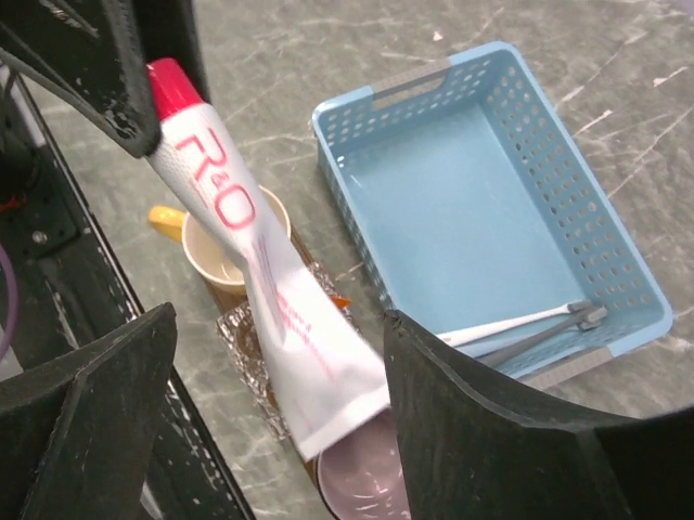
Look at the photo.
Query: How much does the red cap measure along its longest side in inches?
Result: 0.8 inches.
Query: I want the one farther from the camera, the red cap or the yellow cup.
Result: The yellow cup is further.
